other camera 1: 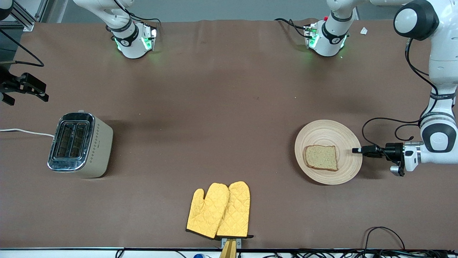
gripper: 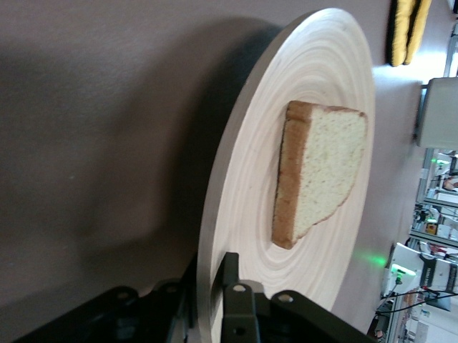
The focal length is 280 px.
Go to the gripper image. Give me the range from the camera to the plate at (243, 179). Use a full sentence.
From the look of it, the plate at (243, 179) is 17.1 centimetres from the camera.
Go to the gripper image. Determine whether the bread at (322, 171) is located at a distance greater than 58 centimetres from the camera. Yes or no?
No.
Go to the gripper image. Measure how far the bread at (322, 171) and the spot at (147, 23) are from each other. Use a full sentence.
The segment joining the bread at (322, 171) and the spot at (147, 23) has a length of 17.4 centimetres.
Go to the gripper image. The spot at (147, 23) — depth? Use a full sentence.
From the look of it, the spot at (147, 23) is 13.2 centimetres from the camera.
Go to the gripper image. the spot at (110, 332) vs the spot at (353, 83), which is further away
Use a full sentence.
Between the spot at (110, 332) and the spot at (353, 83), the greater distance from the camera belongs to the spot at (353, 83).
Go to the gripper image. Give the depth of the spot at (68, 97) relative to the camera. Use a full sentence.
Measured from the camera, the spot at (68, 97) is 11.1 centimetres away.
